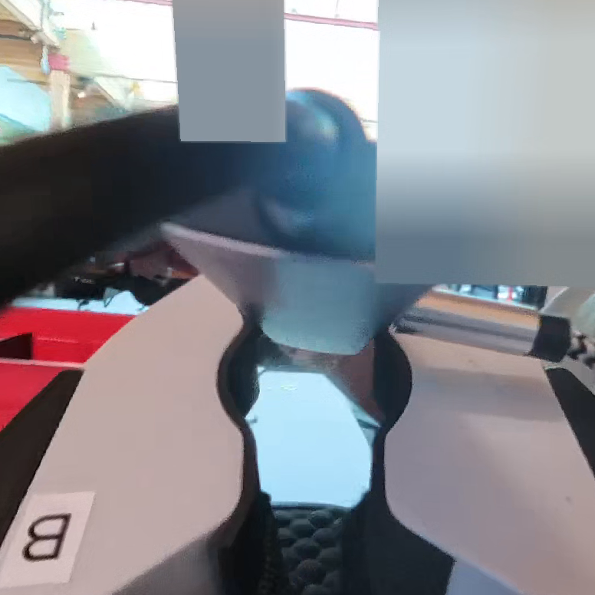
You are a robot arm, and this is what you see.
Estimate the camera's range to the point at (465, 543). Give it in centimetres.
6.7 centimetres.

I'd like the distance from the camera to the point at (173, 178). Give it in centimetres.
5.4 centimetres.

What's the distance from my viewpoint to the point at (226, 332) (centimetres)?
10.2 centimetres.

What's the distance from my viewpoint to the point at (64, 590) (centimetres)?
6.4 centimetres.

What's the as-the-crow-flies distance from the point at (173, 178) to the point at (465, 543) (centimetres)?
4.9 centimetres.

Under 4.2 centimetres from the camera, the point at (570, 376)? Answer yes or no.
No.

